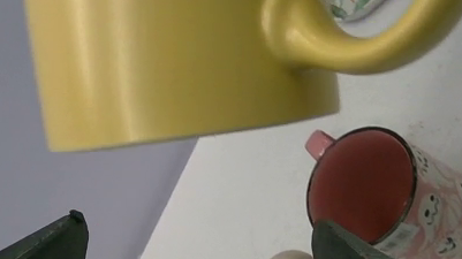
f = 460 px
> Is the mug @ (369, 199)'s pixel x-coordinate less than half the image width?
no
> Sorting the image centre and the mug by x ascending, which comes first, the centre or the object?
the centre
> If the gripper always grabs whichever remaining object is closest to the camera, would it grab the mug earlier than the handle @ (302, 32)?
no
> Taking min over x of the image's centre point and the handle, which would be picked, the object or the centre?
the centre
